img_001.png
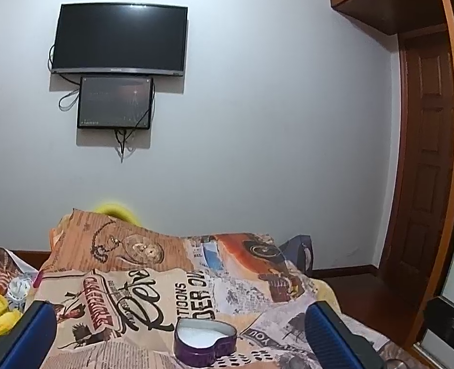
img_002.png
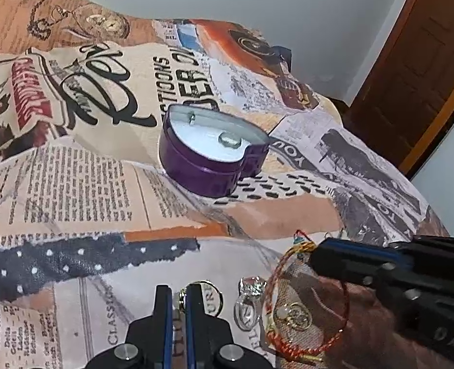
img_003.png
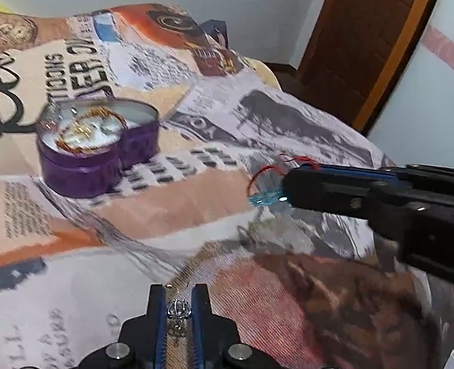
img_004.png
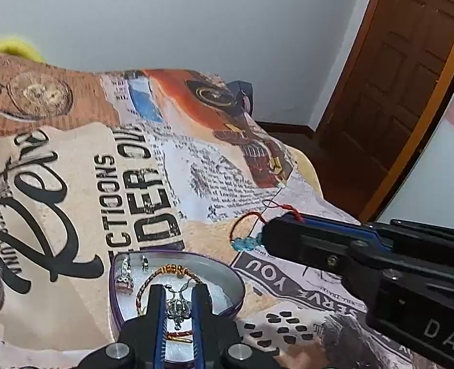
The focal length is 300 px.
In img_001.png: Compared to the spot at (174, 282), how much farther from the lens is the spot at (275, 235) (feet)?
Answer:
4.4 ft.
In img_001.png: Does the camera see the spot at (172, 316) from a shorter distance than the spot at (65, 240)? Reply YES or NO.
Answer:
YES.
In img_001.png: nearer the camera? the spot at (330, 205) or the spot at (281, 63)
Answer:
The spot at (281, 63).
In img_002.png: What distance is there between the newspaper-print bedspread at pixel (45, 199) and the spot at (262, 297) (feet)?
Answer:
0.5 ft.
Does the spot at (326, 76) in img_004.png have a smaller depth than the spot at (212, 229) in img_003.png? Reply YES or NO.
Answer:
NO.
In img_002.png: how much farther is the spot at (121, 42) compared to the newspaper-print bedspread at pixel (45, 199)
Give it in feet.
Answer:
1.2 ft.
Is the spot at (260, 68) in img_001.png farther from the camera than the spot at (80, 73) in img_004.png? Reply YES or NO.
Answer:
YES.
